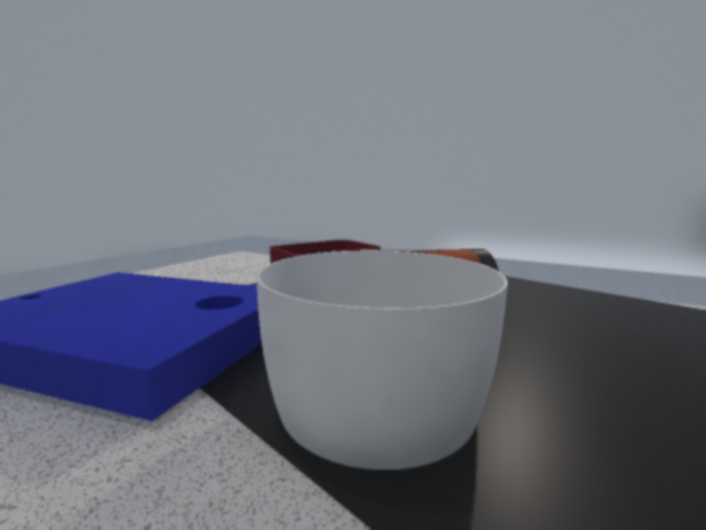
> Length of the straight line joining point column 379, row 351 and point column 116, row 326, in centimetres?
19.4
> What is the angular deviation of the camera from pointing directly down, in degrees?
78
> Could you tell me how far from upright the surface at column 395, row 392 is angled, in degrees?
5
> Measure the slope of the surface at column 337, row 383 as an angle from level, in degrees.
86
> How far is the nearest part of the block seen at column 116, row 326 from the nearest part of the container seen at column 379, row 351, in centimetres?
4.4
